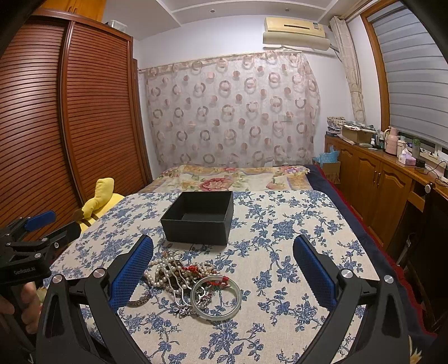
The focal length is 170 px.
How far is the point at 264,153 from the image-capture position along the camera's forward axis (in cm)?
219.3

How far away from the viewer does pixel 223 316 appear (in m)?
0.180

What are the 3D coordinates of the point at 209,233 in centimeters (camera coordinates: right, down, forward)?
(-2.5, 8.2, 31.0)

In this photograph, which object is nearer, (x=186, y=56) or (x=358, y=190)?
(x=358, y=190)

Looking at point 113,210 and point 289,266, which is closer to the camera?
point 289,266

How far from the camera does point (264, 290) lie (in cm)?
21.9

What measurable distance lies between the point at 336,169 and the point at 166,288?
6.524 ft

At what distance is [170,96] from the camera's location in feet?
6.586

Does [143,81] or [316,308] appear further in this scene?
[143,81]

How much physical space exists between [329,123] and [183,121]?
1972mm

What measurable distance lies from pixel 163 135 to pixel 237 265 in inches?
91.49

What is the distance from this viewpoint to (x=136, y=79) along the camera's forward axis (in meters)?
1.749

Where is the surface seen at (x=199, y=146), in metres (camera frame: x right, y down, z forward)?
(-0.314, -0.573, 2.259)

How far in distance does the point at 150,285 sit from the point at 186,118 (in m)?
2.206

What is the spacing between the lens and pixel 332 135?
180.2 centimetres

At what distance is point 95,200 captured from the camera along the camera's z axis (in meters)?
0.613

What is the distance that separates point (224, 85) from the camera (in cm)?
190.3
